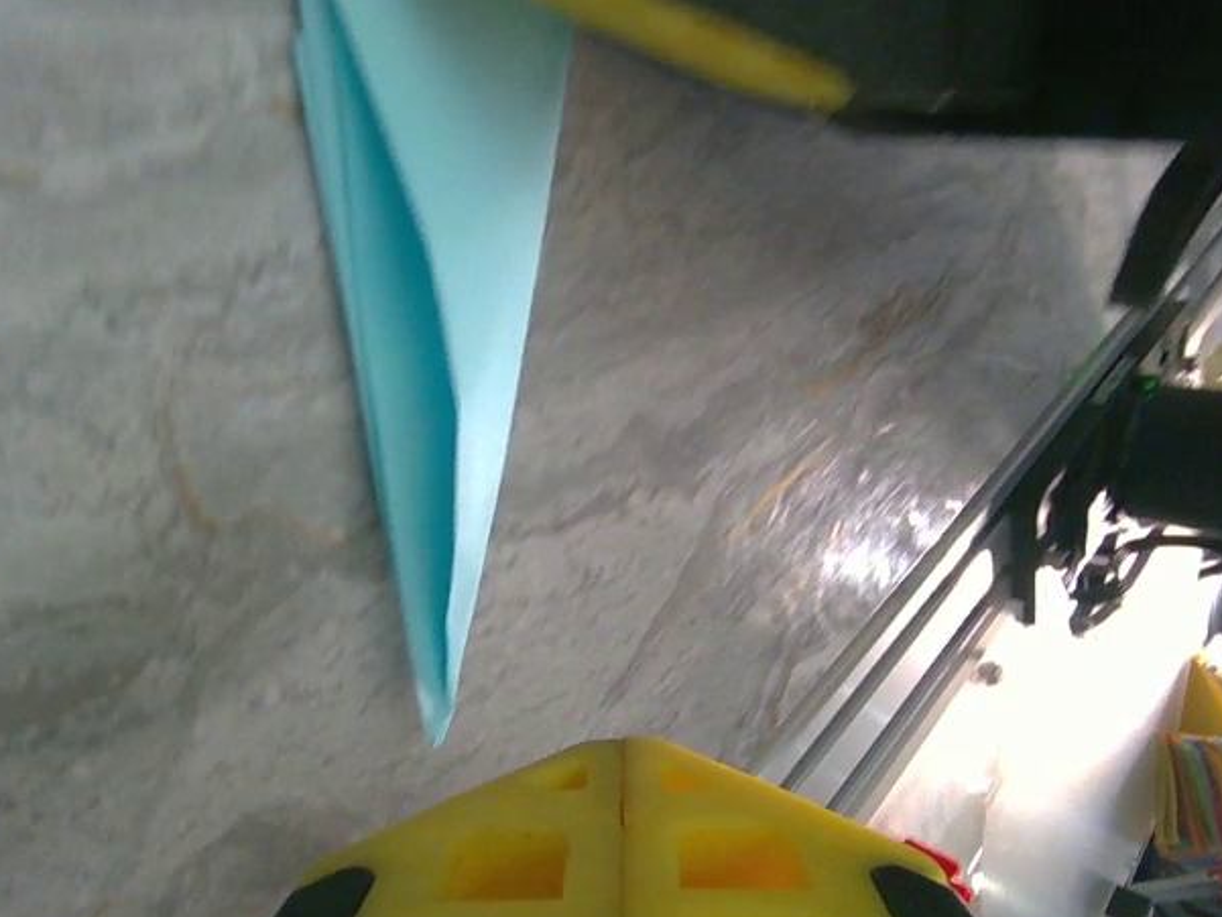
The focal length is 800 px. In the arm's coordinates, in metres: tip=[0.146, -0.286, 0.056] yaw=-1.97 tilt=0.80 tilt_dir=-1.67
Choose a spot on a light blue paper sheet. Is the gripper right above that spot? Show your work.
Light blue paper sheet: pixel (430, 92)
Going straight down, the gripper lands at: (419, 664)
Offset right in the picture ≈ 0.005 m
Offset up in the picture ≈ 0.083 m
Picture right, in the arm's axes = (cos(yaw), sin(yaw)) = (cos(-1.97), sin(-1.97)) = (-0.389, -0.921)
Picture up, in the arm's axes = (-sin(yaw), cos(yaw)) = (0.921, -0.389)
Move = offset right × picture right + offset up × picture up = 0.005 × (-0.389, -0.921) + 0.083 × (0.921, -0.389) = (0.074, -0.037) m
New position = tip + move = (0.146, -0.286) + (0.074, -0.037) = (0.220, -0.323) m
Length of the move = √(0.074² + (-0.037)²) = 0.083 m
Lined up (within 0.02 m)? 0.083 ≥ 0.02, so no
